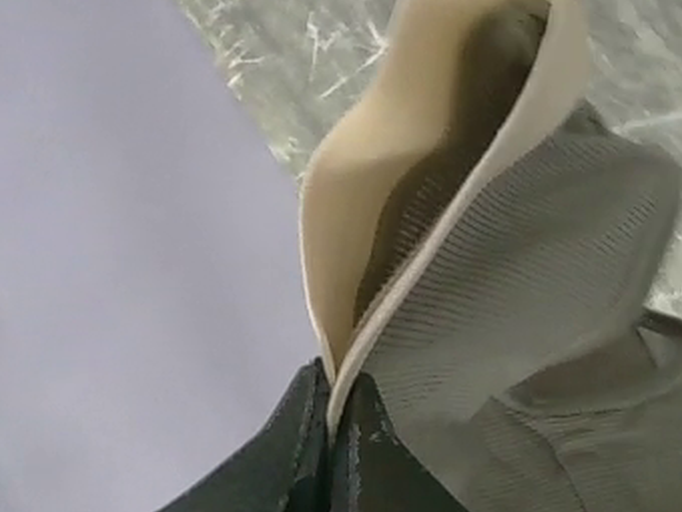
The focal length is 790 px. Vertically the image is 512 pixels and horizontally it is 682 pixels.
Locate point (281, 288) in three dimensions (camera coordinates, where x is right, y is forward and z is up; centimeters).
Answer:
(-4.8, 65.4, -2.7)

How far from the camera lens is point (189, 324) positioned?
0.616 meters

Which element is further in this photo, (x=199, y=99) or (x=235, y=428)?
(x=199, y=99)

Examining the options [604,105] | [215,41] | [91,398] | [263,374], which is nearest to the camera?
[604,105]

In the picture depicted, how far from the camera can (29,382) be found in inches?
22.05

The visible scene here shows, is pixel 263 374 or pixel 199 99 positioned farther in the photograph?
pixel 199 99

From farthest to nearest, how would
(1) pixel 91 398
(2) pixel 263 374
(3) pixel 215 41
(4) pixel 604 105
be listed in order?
(3) pixel 215 41 → (2) pixel 263 374 → (1) pixel 91 398 → (4) pixel 604 105

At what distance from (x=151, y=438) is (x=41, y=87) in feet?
0.948

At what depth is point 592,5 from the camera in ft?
1.268

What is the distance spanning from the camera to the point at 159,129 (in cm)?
66.0

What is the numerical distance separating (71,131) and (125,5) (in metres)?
0.130

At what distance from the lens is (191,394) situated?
59.9cm

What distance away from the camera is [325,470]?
9.7 centimetres

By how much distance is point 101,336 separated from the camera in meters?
0.589

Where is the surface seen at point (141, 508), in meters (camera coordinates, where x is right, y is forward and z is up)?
(-0.142, 0.559, -0.181)

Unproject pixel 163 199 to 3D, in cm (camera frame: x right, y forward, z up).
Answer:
(-14.2, 64.1, 4.5)

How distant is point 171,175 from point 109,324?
0.440 feet

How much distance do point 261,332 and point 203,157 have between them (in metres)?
0.155

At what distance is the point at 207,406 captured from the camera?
23.61 inches

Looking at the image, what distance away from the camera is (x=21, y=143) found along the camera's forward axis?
61.3cm

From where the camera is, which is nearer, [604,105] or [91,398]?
[604,105]

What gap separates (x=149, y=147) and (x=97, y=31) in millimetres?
109

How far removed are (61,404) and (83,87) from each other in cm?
25.5
